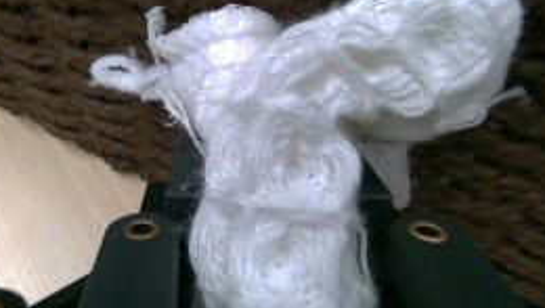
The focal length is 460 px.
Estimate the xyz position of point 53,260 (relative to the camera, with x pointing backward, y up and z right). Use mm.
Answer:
(-157, -38, -78)

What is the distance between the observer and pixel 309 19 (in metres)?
0.07

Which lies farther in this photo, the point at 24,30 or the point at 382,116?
the point at 24,30

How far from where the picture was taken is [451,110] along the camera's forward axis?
0.07m

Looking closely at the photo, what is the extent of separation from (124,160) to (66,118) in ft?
0.08

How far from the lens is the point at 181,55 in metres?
0.08

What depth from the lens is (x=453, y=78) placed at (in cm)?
6.5

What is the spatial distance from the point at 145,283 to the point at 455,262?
43mm

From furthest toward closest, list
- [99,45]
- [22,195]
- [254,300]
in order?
[22,195]
[99,45]
[254,300]

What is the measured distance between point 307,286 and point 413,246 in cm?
1.9

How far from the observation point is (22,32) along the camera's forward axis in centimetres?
11.8

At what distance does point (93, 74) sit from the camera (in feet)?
0.39

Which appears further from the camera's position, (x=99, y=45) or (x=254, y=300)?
(x=99, y=45)

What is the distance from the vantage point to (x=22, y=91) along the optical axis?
0.486ft

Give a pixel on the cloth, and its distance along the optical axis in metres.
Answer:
(315, 103), 0.070 metres

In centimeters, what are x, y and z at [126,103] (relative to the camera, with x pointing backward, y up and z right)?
(-12.0, 1.4, -4.0)

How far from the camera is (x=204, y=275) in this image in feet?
0.22
